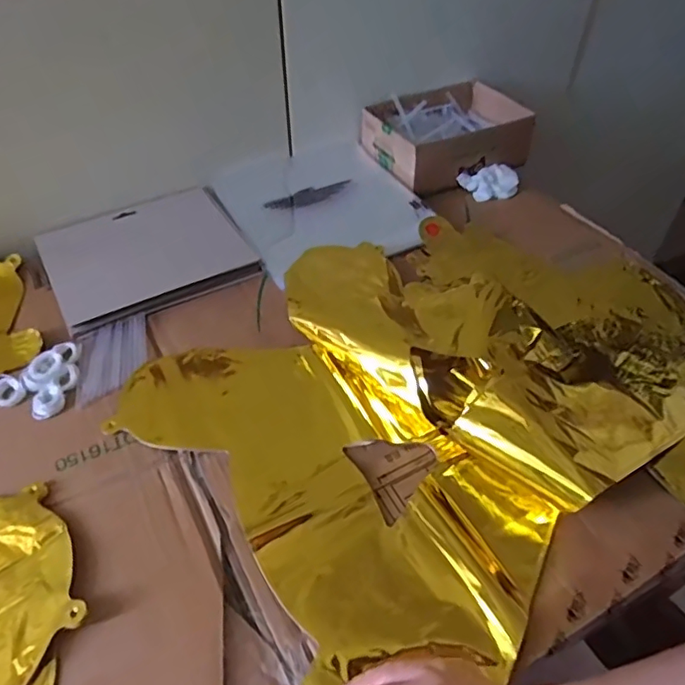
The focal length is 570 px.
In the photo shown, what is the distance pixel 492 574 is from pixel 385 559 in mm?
73

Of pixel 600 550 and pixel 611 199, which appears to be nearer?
pixel 600 550

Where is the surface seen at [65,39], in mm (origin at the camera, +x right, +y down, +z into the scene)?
(-304, -332, 622)

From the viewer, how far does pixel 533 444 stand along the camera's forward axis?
0.400 m

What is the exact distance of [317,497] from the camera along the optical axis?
16.79 inches

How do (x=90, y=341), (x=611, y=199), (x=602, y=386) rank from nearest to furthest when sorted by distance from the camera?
(x=602, y=386), (x=90, y=341), (x=611, y=199)

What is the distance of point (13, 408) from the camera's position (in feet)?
1.583

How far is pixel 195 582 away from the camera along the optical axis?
38.5 centimetres

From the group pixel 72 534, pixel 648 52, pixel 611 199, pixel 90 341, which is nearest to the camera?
pixel 72 534

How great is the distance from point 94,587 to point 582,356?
0.407 m

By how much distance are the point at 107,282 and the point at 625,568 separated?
1.953 ft

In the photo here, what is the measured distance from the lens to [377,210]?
68.7cm

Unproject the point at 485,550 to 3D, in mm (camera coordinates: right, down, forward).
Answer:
(101, 146, 400)

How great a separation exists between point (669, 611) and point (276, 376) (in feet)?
1.549

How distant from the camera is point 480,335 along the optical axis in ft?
1.505

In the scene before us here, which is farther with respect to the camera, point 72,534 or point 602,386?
point 602,386

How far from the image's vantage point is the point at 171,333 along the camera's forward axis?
0.551m

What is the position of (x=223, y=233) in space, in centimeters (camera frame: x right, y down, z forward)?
(-14.6, -13.3, 69.5)

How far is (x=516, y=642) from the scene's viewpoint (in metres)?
0.363

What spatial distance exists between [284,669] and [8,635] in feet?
0.576

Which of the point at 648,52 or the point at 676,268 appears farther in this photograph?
the point at 676,268

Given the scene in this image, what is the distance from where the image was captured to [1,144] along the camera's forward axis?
25.17 inches

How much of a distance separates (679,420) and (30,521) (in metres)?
0.509
